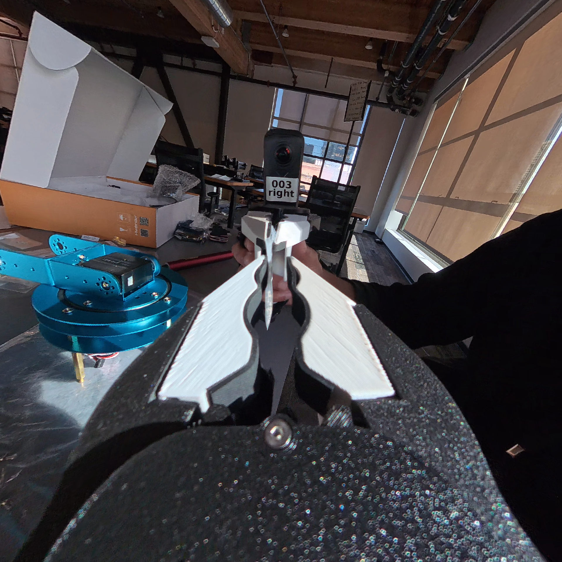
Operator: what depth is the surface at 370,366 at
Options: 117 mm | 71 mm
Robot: 71 mm
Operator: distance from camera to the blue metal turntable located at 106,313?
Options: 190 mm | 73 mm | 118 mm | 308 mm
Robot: 190 mm
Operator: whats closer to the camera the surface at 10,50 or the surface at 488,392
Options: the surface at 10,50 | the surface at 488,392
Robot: the surface at 488,392
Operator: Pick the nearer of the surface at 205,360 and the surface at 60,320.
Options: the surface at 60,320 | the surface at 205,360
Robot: the surface at 205,360
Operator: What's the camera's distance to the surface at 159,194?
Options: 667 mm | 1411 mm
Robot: 667 mm
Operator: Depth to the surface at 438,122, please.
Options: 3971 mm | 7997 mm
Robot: 3971 mm
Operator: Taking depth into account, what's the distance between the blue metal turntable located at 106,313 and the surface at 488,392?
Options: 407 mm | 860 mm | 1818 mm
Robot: 407 mm
